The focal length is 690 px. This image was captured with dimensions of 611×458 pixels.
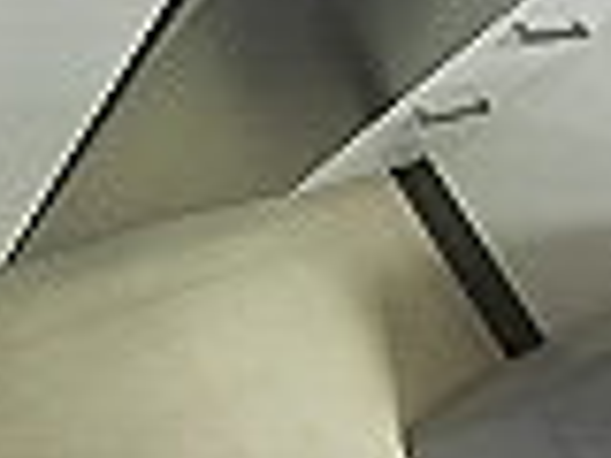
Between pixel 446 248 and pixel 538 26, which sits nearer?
pixel 538 26

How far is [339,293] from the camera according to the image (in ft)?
4.994

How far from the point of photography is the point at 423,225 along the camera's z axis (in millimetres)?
1832

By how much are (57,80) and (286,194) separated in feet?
2.739

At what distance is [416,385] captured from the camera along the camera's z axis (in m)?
1.522

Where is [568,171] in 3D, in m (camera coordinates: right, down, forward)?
(0.550, -0.122, 1.556)

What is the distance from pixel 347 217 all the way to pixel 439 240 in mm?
273

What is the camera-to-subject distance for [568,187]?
5.134 feet

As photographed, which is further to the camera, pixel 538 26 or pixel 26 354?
pixel 538 26

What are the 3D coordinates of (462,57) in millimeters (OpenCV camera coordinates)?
(249, -279, 1167)

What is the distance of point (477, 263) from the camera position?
1.744 meters

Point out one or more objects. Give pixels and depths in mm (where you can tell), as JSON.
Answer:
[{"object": "pale floor", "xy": [49, 408], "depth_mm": 1010}, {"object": "brushed door", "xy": [316, 80]}]

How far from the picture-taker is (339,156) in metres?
1.367

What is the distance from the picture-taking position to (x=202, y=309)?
1.275 m

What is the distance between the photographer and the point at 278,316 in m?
1.381

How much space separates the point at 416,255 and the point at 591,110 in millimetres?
507

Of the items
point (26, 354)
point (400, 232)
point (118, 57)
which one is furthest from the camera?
point (400, 232)

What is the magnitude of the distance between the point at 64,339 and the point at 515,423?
29.33 inches
